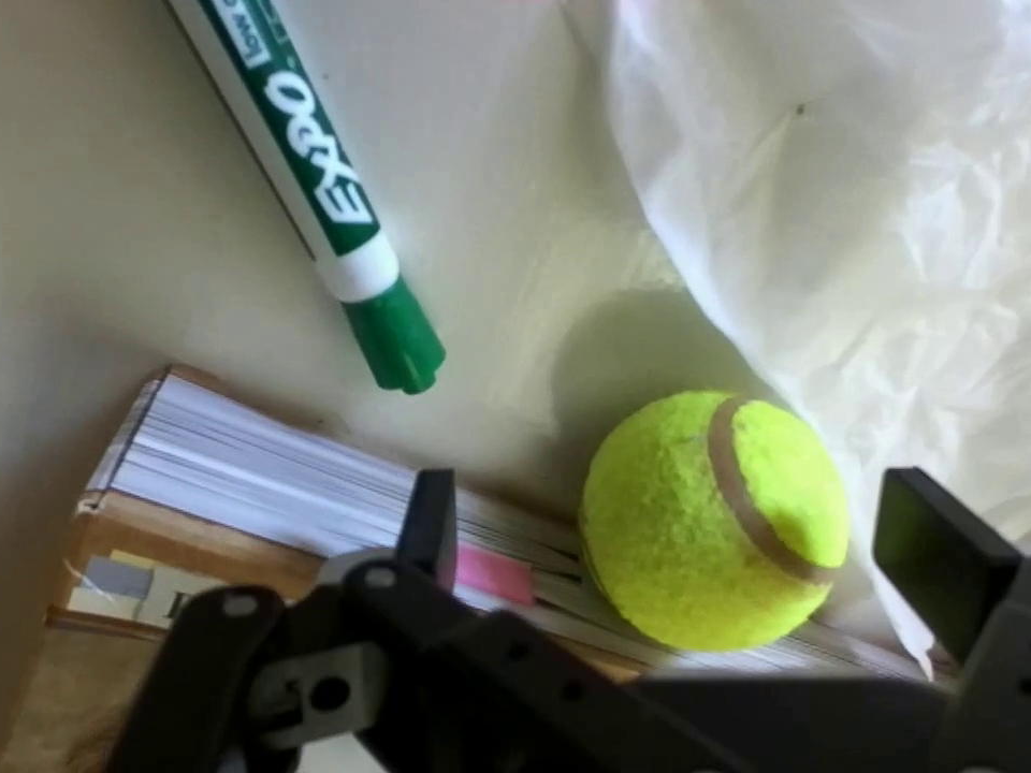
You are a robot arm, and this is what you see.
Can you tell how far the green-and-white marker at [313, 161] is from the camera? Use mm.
155 mm
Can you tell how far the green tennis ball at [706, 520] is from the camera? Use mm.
168 mm
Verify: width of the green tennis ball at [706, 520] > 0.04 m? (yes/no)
yes
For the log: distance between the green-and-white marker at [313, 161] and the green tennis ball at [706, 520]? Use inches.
4.3 in
